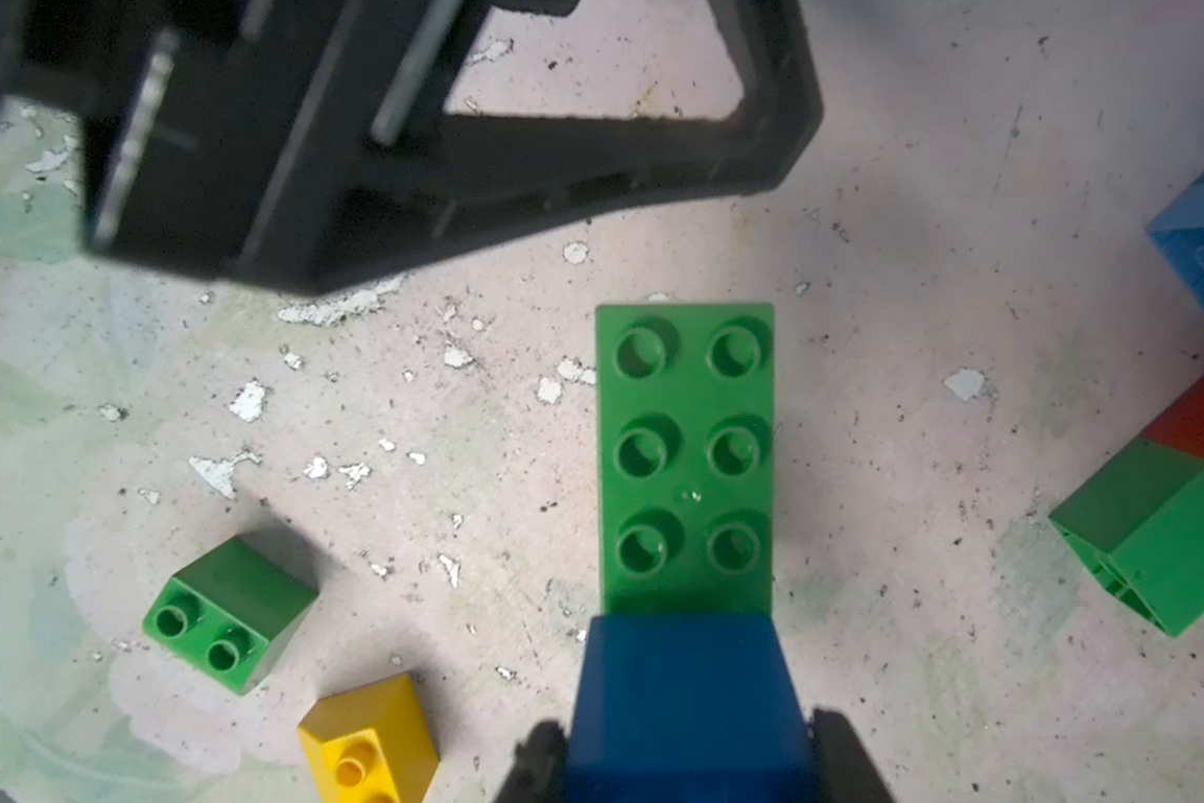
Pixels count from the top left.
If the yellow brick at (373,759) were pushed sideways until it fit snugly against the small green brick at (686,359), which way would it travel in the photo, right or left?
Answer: right
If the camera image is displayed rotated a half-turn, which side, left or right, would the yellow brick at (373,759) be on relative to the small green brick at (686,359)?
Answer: right
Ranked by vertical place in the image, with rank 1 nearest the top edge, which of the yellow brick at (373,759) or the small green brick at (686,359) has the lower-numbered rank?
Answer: the small green brick
